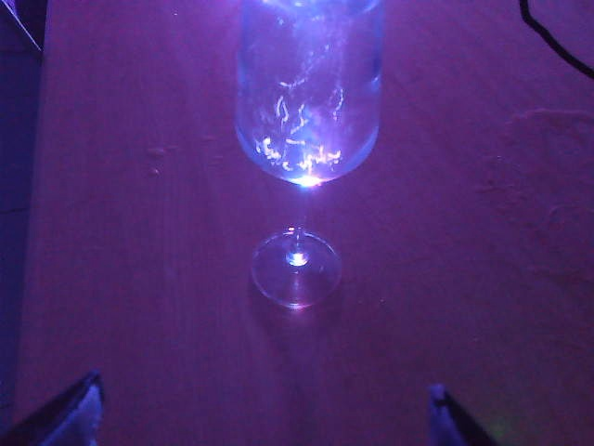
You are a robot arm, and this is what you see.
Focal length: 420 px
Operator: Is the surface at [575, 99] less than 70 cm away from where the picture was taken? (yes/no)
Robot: yes
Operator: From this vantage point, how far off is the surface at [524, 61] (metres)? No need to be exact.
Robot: 0.54
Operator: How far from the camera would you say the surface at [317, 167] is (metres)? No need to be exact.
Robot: 0.21
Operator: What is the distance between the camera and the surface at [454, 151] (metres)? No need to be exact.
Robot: 0.43
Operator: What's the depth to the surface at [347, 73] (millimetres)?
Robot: 181
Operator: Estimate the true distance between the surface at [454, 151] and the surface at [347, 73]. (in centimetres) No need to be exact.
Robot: 29
